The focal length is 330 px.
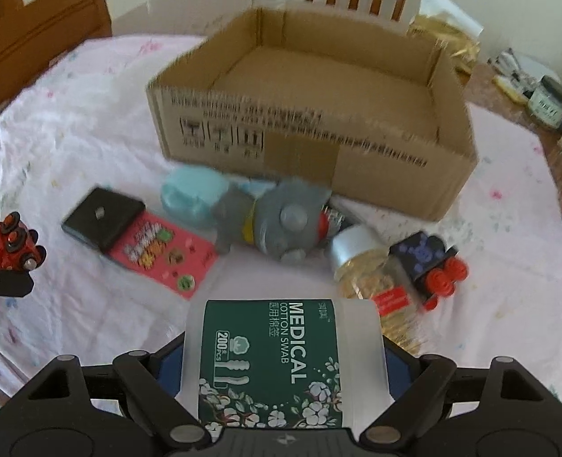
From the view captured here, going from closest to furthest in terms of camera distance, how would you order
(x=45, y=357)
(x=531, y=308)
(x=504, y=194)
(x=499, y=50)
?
(x=45, y=357) → (x=531, y=308) → (x=504, y=194) → (x=499, y=50)

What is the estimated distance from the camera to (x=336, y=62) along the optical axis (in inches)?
15.40

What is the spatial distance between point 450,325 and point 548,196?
252mm

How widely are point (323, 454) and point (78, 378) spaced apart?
0.063m

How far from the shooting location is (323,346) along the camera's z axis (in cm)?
11.1

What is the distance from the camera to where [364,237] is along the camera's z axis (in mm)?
201

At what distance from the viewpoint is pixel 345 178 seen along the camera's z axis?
0.811 feet

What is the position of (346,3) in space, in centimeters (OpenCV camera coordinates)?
(24.3, -86.9, 103.4)

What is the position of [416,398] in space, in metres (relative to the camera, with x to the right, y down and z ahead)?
(0.031, 0.039, 0.064)

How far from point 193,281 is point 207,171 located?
88 millimetres

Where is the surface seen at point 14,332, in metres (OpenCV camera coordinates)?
(-0.205, 0.072, 0.182)

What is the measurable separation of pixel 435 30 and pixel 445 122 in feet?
0.988

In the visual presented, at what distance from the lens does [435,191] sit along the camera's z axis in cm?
22.7

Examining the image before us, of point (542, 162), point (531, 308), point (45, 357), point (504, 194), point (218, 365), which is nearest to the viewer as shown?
point (218, 365)

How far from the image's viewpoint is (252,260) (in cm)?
23.0

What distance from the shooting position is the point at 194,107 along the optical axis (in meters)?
0.228

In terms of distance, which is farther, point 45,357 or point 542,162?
point 542,162

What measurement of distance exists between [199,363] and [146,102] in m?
0.323

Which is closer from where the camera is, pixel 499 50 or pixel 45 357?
pixel 45 357

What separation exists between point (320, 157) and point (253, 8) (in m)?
0.266

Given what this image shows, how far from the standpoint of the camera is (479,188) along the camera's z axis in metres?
0.295

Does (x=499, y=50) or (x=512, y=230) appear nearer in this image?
(x=512, y=230)

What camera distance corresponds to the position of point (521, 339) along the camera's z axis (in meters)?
0.204
